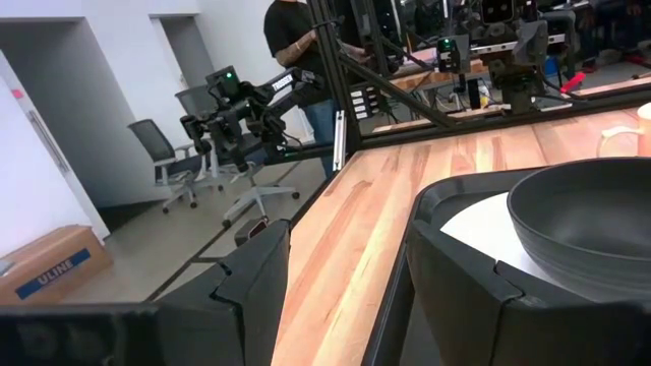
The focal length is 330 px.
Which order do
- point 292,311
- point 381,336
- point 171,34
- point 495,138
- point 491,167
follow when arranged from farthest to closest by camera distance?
point 171,34
point 495,138
point 491,167
point 292,311
point 381,336

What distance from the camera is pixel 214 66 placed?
16.234 feet

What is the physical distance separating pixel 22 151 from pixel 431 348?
150.98 inches

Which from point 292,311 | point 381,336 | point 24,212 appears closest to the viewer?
point 381,336

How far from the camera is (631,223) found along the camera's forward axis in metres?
0.277

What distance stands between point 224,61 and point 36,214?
3.032 metres

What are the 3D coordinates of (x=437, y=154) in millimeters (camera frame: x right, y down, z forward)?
(227, -56, 659)

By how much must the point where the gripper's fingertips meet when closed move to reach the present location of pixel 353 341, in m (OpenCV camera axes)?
(0.016, 0.125, 0.188)

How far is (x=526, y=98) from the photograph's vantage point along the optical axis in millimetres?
646

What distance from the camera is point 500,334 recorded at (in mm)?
62

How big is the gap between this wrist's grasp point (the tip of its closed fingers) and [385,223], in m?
0.373

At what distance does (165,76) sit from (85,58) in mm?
860

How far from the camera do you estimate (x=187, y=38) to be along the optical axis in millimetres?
4708

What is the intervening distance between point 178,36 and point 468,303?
211.88 inches

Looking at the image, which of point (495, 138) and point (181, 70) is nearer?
point (495, 138)

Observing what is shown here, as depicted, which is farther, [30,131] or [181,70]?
[181,70]

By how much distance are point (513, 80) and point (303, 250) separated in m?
0.532

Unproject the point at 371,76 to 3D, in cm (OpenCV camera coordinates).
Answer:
(10.7, -23.7, 74.3)

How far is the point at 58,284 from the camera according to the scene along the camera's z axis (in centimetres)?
258.6

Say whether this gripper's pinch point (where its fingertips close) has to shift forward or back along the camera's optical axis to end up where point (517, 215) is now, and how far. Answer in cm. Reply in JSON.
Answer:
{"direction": "forward", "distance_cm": 16.8}

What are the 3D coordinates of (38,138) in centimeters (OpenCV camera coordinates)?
(-264.1, -40.2, 302.8)

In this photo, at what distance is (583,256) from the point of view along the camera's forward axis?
206 millimetres

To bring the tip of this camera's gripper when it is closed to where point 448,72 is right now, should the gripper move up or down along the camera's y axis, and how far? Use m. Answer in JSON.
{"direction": "up", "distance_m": 0.204}

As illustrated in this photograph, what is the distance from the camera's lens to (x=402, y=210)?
0.488 metres

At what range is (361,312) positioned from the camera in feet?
1.075

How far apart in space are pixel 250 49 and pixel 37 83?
2.510 metres

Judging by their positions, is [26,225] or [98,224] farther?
[98,224]
